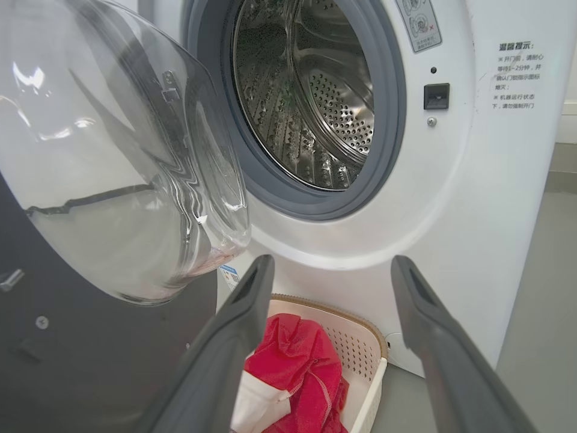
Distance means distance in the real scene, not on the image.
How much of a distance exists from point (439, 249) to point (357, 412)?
28.3 centimetres

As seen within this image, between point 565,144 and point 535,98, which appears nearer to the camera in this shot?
point 535,98

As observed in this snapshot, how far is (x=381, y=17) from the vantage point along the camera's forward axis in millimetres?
235

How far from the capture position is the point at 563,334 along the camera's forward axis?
42.7 cm

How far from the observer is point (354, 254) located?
399 millimetres

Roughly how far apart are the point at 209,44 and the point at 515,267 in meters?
0.437

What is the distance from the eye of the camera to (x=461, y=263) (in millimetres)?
284

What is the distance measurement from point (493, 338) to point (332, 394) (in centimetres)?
21.5

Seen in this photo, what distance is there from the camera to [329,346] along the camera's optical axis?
39.6cm

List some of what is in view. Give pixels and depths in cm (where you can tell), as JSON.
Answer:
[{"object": "porthole", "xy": [101, 156]}, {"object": "bare steel drum", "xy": [311, 91], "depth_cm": 67.6}, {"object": "basket", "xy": [360, 348], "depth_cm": 43.5}]

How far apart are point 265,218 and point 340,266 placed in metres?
0.150

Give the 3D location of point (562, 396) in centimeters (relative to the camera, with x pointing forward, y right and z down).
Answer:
(35.9, 38.4, 25.5)

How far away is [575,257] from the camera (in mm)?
532

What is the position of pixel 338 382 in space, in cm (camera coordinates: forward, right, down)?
(40.0, 6.9, 22.9)

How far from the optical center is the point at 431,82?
235mm

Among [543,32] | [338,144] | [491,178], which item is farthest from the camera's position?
[338,144]

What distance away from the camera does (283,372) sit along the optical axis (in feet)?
1.225

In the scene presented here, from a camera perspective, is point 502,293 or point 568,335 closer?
point 502,293
